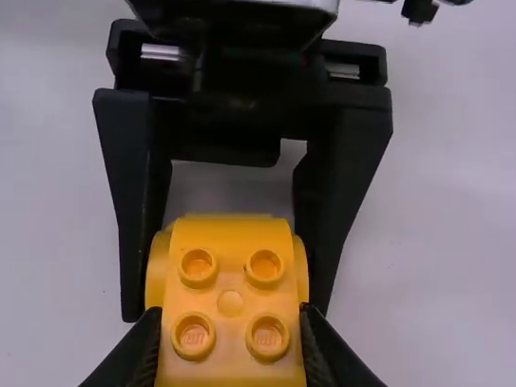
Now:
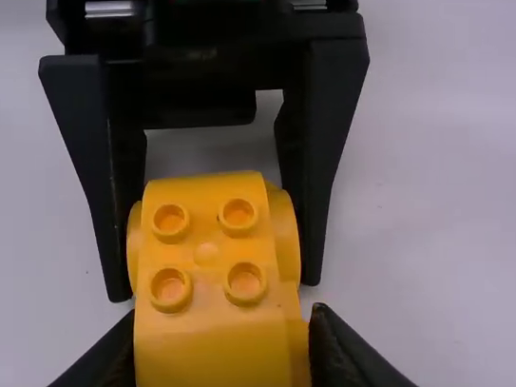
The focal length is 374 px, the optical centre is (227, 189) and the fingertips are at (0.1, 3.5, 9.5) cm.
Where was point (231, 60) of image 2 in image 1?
[266, 111]
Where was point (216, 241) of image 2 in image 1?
[241, 291]
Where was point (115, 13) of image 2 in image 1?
[167, 57]
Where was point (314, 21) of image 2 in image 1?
[347, 90]
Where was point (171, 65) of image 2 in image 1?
[211, 108]
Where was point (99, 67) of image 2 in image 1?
[148, 104]
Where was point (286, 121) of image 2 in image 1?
[307, 171]
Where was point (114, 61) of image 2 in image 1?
[159, 97]
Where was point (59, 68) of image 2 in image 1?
[112, 101]
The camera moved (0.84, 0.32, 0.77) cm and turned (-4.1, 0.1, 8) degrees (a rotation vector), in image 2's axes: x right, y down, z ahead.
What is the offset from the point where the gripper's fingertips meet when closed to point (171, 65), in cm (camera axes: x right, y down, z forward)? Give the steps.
Match in image 1: (211, 108)
Lens distortion: small
With the camera's turn undone = (211, 108) rotated by (4.1, -0.1, -8) degrees = (197, 83)
Disparity in x = 197 - 171 = 26 px
Pixels from centre = 197 - 227 = -30 px
Depth = (focal length × move right - pixels from centre × move ahead) / disparity = (374 × 0.84 - (-30) × 0.77) / 26 = (314.16 - (-23.1)) / 26 = 337.26 / 26 = 13.0 cm
Right of the camera = (x - centre x) × depth / focal length = (171 - 227) × 13.0 / 374 = -1.9 cm
Down from the camera = (y - centre y) × depth / focal length = (65 - 189) × 13.0 / 374 = -4.3 cm
From the fingertips = (right, down, depth) - fingertips = (-1.9, -4.3, 13.0) - (0.1, 3.5, 9.5) = (-2.0, -7.8, 3.5) cm
Between the fingers? no
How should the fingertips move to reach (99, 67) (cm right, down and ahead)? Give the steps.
Match in image 1: (148, 104)
Lens distortion: small
With the camera's turn undone = (148, 104) rotated by (4.1, -0.1, -8) degrees = (133, 88)
Disparity in x = 133 - 99 = 34 px
Pixels from centre = 133 - 227 = -94 px
Depth = (focal length × move right - pixels from centre × move ahead) / disparity = (374 × 0.84 - (-94) × 0.77) / 34 = (314.16 - (-72.38)) / 34 = 386.54 / 34 = 11.4 cm
Right of the camera = (x - centre x) × depth / focal length = (99 - 227) × 11.4 / 374 = -3.9 cm
Down from the camera = (y - centre y) × depth / focal length = (67 - 189) × 11.4 / 374 = -3.7 cm
From the fingertips = (right, down, depth) - fingertips = (-3.9, -3.7, 11.4) - (0.1, 3.5, 9.5) = (-4.0, -7.2, 1.9) cm
Between the fingers? no
